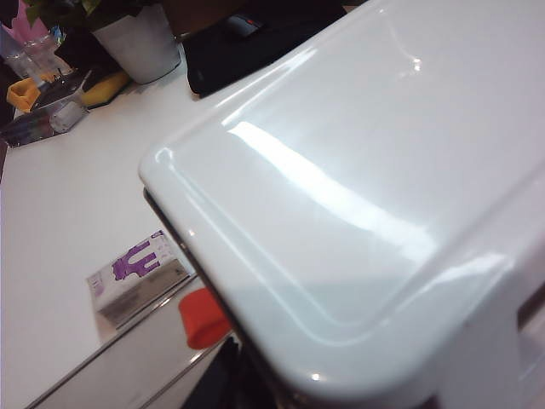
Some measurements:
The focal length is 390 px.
| the purple-printed pack at (135, 277) forward distance from tips along the gripper's pointing direction (centimetres) | 17.1 |
| TCP lateral offset to the purple-printed pack at (135, 277) (centimetres) | left 10.8 |
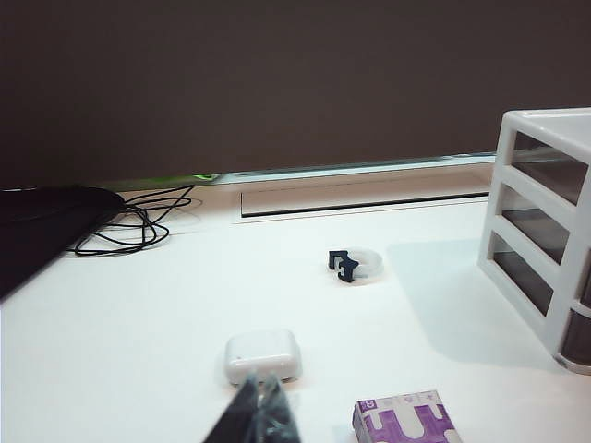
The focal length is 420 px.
| the small white rounded case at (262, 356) forward distance from tips along the gripper's pointing direction (centimetres) | 16.4 |
